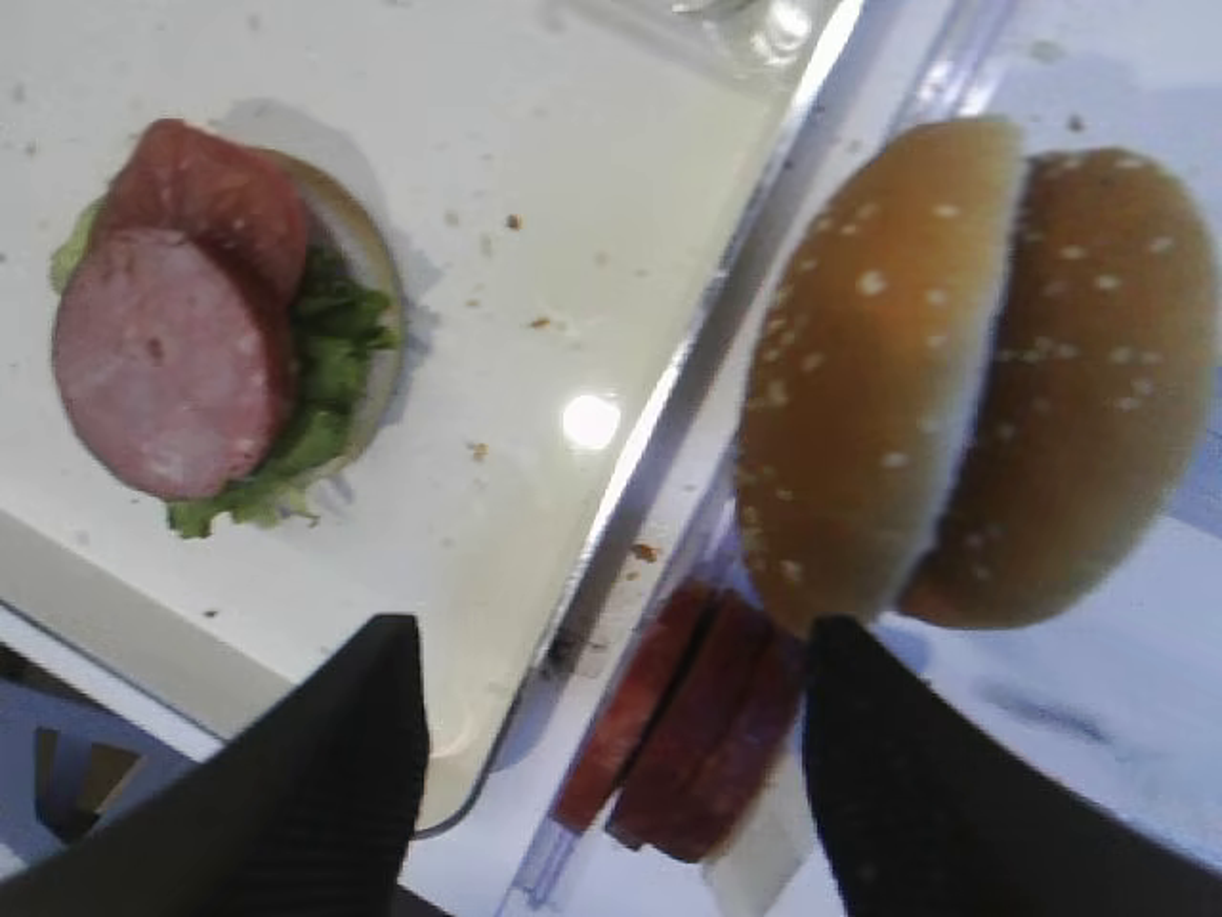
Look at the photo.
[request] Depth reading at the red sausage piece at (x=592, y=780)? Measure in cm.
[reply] Roughly 19.6 cm from the viewpoint.
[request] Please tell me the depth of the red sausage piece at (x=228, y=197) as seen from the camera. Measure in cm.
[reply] Maybe 22.7 cm.
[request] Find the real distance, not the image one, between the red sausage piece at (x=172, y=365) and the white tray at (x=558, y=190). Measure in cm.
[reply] ~10.2 cm
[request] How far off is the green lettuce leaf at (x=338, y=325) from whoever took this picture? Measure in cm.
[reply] The depth is 23.6 cm.
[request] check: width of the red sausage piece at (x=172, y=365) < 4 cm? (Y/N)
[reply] N
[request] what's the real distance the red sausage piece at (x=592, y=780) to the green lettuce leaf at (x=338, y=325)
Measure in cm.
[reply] They're about 12.6 cm apart.
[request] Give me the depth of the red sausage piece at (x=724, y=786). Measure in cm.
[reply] Somewhere near 19.5 cm.
